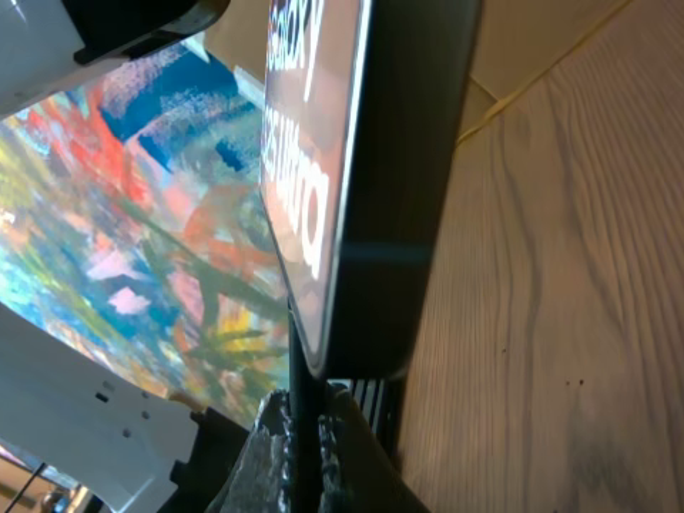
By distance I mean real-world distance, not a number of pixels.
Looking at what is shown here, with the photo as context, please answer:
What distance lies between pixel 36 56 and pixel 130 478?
9.09 inches

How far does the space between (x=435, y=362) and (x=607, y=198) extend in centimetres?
19.3

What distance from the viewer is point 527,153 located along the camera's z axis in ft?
1.72

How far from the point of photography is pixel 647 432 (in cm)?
25.2

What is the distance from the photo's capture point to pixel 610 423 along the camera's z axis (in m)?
0.27

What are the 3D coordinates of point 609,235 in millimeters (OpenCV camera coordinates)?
(192, -15, 355)

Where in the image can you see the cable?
(302, 406)

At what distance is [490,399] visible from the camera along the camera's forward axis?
350 mm

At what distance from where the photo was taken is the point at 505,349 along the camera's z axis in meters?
0.37

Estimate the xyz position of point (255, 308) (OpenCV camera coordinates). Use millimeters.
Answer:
(-207, 123, 1086)

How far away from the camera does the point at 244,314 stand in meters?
1.11

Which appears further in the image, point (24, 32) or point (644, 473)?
point (644, 473)

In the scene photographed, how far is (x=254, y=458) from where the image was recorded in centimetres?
6.6

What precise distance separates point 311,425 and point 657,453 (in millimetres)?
235

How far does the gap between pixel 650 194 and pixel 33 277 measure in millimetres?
1379

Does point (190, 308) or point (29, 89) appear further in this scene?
point (190, 308)

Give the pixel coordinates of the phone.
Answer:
[378, 170]

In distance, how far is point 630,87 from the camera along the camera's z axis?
0.44 m

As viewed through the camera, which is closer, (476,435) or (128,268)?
(476,435)
